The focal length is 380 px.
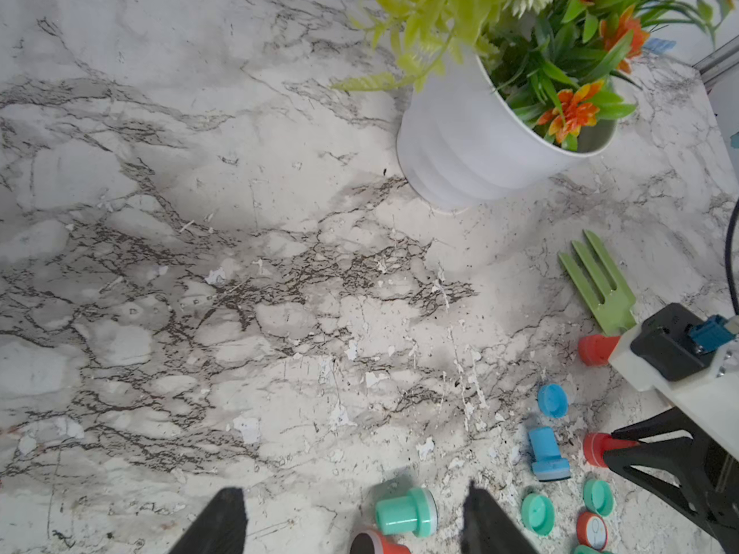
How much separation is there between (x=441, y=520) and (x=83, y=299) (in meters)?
0.260

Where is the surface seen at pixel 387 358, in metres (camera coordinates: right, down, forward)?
(0.012, 0.055, 0.277)

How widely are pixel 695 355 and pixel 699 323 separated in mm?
22

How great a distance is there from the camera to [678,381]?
9.11 inches

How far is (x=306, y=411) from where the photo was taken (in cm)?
24.1

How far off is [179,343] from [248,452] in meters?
0.072

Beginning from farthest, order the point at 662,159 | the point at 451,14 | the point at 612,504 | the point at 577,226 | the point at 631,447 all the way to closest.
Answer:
the point at 662,159 > the point at 577,226 > the point at 612,504 > the point at 631,447 > the point at 451,14

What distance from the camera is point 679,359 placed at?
22.7cm

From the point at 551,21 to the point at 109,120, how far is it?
0.263 metres

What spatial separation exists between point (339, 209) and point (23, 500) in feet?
0.772

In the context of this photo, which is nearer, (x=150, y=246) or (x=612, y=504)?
(x=150, y=246)

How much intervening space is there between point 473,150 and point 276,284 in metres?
0.151

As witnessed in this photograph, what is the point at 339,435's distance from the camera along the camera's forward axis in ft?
0.811

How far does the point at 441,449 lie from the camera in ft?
0.911

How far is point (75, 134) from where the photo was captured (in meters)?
0.220

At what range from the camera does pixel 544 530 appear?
29.5 centimetres

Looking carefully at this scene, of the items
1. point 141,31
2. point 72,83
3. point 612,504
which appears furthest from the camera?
point 612,504

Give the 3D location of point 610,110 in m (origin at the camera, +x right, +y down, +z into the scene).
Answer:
(0.137, -0.089, 0.230)

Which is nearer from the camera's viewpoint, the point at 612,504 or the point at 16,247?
the point at 16,247

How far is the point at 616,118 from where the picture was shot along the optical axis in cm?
23.2

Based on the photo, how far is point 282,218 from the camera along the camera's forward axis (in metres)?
0.267

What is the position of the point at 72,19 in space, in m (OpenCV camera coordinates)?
(-0.189, -0.153, 0.237)

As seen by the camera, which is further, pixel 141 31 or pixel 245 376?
pixel 141 31
